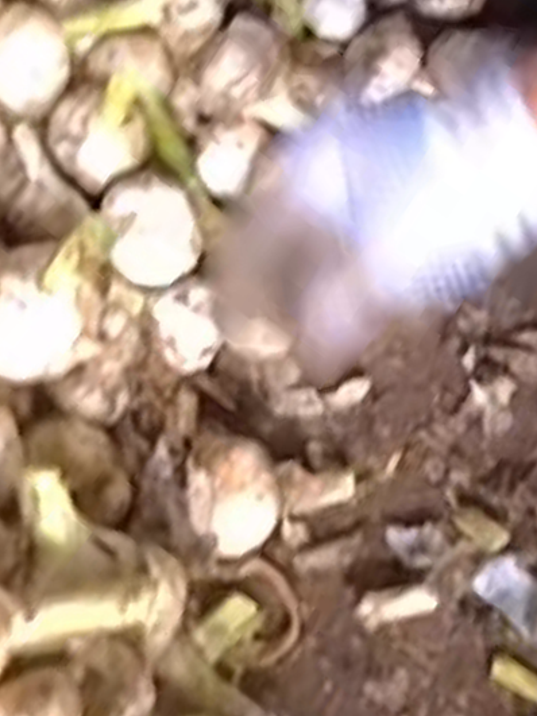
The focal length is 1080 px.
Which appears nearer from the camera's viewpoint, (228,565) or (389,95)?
(228,565)

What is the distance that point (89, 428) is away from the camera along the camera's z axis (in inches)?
20.92

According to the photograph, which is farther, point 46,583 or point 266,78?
point 266,78

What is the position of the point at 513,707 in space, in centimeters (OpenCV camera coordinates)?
(11.1, 15.6, 51.3)

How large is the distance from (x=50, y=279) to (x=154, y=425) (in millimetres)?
129

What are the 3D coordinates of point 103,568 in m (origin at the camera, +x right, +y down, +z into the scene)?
(-0.066, 0.083, 0.450)

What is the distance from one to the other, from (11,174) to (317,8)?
0.235 meters

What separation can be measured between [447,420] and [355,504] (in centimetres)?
6.7

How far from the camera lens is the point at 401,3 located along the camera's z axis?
2.360 feet

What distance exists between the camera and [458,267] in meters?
0.352

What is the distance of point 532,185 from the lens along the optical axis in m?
0.346

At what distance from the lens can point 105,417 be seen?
0.536 m

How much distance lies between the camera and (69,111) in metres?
0.566

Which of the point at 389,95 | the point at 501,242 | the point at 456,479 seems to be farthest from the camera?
the point at 389,95

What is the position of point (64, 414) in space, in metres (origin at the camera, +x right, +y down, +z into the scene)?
(-0.098, 0.026, 0.532)

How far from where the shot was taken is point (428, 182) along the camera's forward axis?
1.144ft

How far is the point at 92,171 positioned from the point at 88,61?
85mm

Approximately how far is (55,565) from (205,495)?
0.098 meters

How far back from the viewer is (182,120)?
641 millimetres

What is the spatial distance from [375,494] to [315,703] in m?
0.104

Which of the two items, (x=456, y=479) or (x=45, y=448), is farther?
(x=456, y=479)

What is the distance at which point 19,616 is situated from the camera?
41.3 centimetres

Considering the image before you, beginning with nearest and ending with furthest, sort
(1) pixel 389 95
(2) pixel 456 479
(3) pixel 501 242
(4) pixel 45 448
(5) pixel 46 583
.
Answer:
(3) pixel 501 242, (5) pixel 46 583, (4) pixel 45 448, (2) pixel 456 479, (1) pixel 389 95
